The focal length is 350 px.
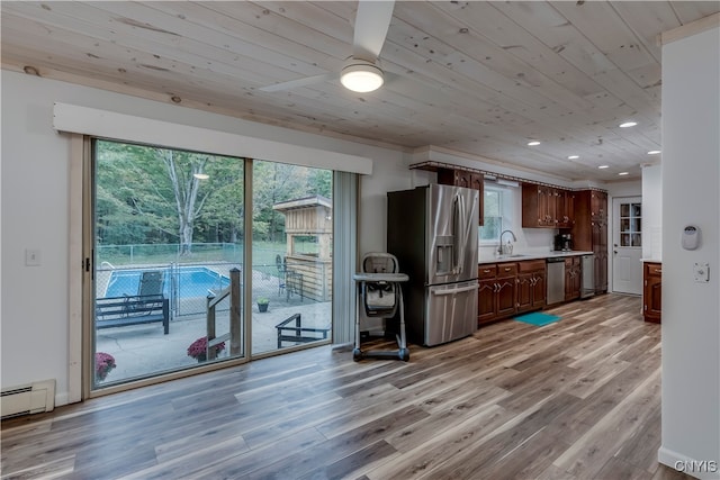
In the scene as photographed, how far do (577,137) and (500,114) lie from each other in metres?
1.48

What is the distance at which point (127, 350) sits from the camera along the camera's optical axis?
9.82ft

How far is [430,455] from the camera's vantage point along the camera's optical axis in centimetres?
205

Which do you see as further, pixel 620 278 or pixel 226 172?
pixel 620 278

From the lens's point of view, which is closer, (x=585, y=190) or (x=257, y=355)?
(x=257, y=355)

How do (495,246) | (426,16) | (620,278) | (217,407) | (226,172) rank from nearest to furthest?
(426,16) → (217,407) → (226,172) → (495,246) → (620,278)

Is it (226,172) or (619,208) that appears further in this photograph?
(619,208)

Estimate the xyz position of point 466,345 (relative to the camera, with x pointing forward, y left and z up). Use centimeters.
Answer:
(402, -122, -122)

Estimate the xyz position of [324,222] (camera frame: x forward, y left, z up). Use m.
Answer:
(4.05, 0.41, 0.21)

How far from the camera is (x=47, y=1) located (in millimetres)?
1771

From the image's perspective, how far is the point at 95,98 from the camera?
2.70 metres

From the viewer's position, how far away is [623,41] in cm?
204

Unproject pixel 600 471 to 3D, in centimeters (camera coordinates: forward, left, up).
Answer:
(191, -131, -127)

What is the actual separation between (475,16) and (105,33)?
2104 mm

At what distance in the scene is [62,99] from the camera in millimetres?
2586

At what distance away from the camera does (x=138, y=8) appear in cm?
181

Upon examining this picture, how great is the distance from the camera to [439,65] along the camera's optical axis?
7.81 feet

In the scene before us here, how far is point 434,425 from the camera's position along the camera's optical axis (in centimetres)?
237

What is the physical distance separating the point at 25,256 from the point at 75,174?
2.21ft

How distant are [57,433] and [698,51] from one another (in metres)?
4.36

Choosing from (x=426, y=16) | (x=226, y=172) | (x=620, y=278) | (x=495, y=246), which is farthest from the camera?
(x=620, y=278)

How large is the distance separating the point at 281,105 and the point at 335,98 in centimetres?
53

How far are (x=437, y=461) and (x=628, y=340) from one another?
3.55 meters
